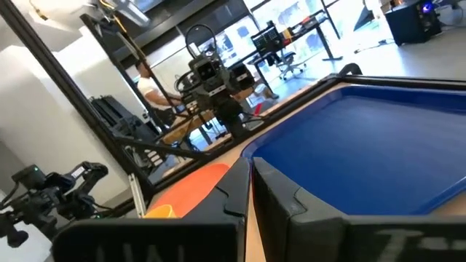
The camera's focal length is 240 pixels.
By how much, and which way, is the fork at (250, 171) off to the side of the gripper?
Left: 0.4 centimetres.

